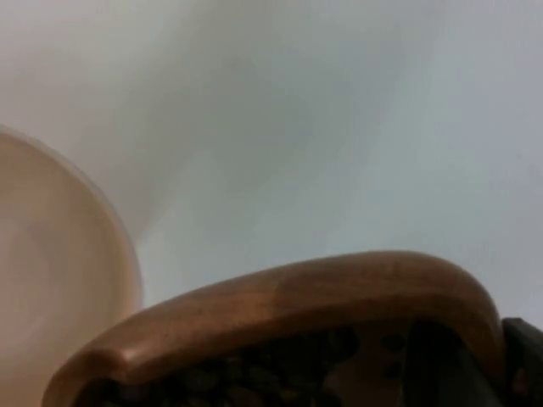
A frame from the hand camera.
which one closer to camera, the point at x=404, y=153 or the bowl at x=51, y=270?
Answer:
The bowl at x=51, y=270.
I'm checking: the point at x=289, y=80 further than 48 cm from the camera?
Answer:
Nope.
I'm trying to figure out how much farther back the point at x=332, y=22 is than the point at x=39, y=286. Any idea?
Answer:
4.6 cm.
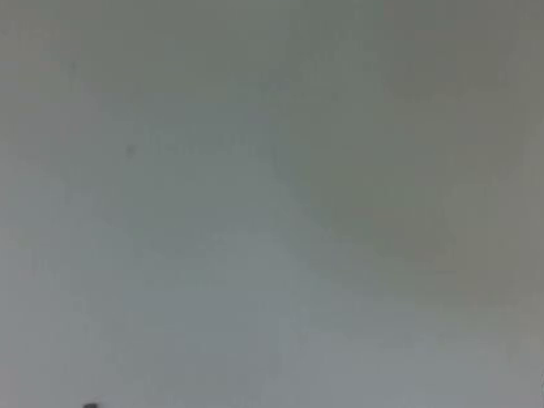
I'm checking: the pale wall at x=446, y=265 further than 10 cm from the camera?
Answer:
Yep.
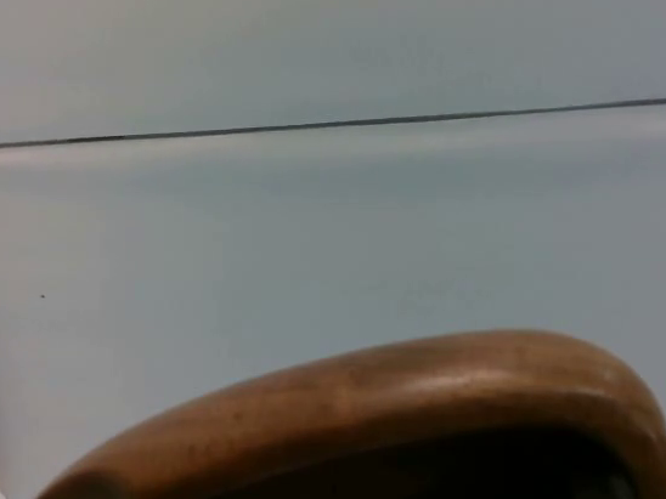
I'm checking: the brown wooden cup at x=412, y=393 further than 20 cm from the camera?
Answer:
Nope.
